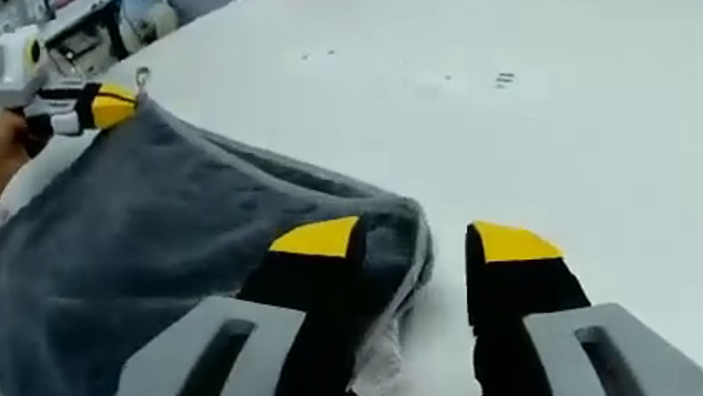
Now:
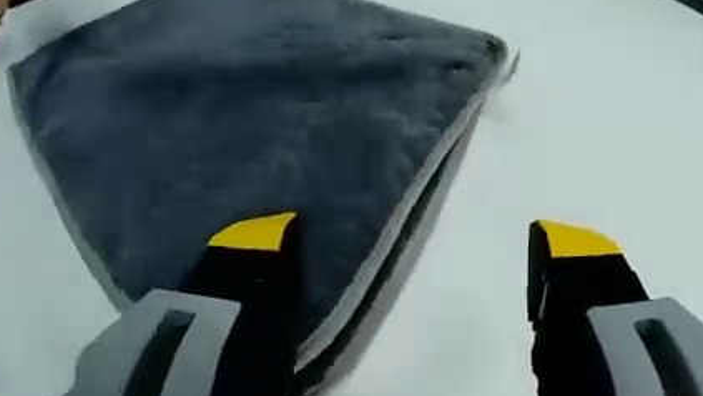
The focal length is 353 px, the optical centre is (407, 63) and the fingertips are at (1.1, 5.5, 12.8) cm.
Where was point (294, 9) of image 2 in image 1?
[189, 177]
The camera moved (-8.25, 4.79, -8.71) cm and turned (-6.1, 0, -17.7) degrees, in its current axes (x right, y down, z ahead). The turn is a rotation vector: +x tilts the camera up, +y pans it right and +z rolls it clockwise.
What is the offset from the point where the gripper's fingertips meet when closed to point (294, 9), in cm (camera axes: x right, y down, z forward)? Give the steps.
Match in image 1: (189, 177)
Lens distortion: too large to triangulate
Estimated depth ≈ 31.4 cm
Right of the camera ≈ -10.5 cm
Down from the camera ≈ -5.0 cm
From the fingertips = (right, down, depth) - fingertips = (-10.5, -5.0, 31.4) - (1.1, 5.5, 12.8) = (-11.6, -10.5, 18.6) cm
Between the fingers? no
